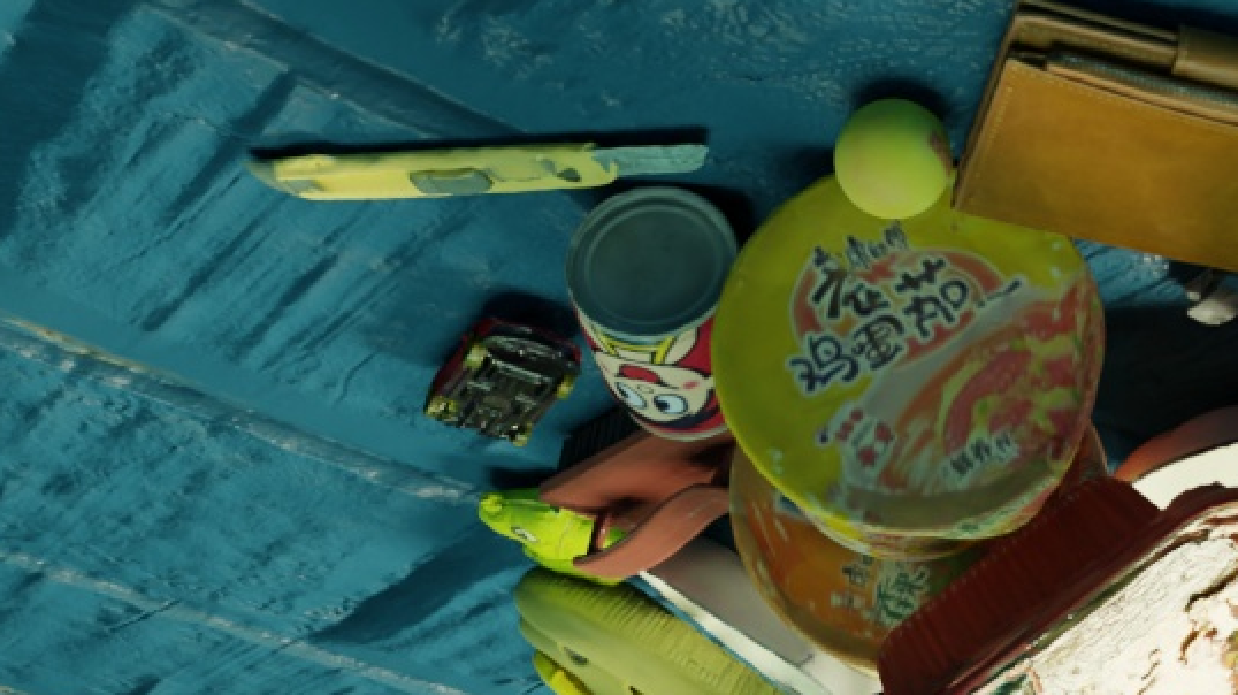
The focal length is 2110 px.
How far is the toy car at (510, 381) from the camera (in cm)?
92.1
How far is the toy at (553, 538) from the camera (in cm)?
108.9
